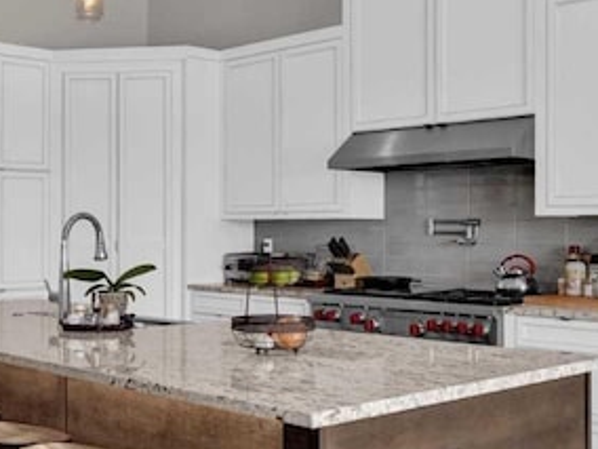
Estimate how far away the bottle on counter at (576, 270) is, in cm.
473.0
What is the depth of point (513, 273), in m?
5.027
